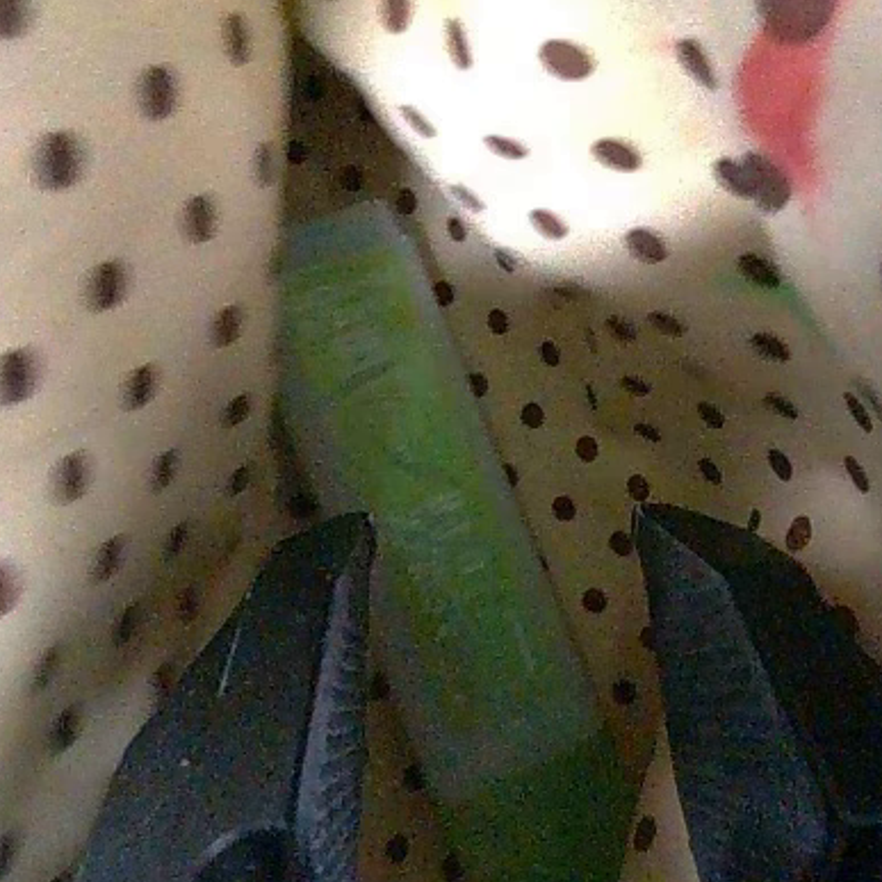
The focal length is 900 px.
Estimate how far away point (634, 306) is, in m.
0.102
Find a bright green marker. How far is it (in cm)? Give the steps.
Location: (436, 536)
Endpoints: (381, 640), (547, 576)
Span in pixels = √((547 − 381)² + (640 − 576)²) = 178 px
Physical span ≈ 2.3 cm
Distance = focal length × physical span ÷ span in pixels = 900 × 2.3 ÷ 178 = 11.6 cm
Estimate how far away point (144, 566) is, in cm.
8.6
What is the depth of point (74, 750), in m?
0.081
